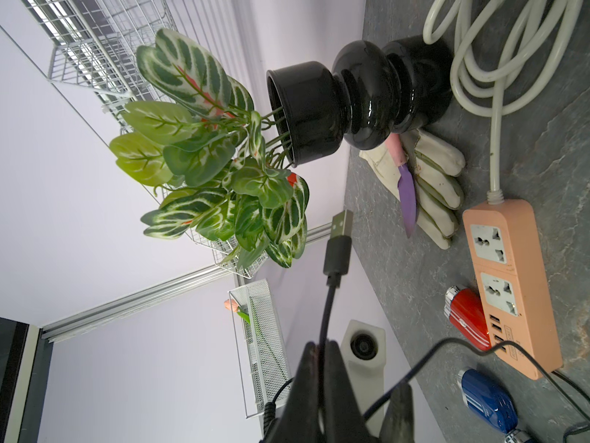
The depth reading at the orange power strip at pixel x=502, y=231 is 0.220 m.
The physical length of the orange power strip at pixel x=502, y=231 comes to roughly 0.133 m.
